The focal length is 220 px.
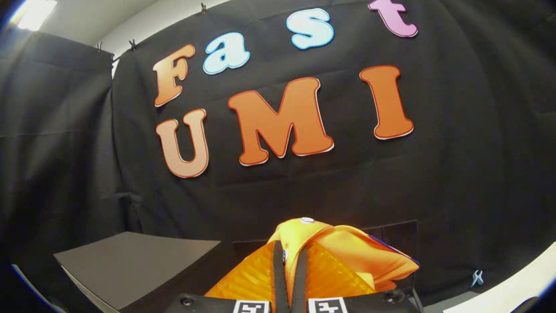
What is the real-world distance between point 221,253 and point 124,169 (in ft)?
2.974

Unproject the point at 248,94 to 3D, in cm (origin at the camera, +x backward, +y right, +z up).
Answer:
(-82.8, -12.0, 28.5)

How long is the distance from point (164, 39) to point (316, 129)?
3.565 ft

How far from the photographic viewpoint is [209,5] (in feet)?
3.309

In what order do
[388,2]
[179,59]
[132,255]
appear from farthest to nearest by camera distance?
[179,59] > [388,2] > [132,255]

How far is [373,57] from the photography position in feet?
2.343

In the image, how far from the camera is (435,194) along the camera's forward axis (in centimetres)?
68.9

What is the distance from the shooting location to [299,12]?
787 millimetres

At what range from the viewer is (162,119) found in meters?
0.957

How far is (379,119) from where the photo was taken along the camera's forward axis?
72.3 centimetres

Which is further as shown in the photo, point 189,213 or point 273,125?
point 189,213

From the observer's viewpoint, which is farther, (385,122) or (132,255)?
(385,122)

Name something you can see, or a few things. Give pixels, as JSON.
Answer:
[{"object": "orange cloth", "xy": [354, 257]}]

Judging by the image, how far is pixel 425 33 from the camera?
2.074ft

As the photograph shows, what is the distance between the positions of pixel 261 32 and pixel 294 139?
1.948 feet

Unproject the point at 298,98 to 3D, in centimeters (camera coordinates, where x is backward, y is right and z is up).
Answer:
(-78.4, 7.4, 24.8)

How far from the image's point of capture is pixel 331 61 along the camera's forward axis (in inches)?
29.64

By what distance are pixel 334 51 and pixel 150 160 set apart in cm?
106.2
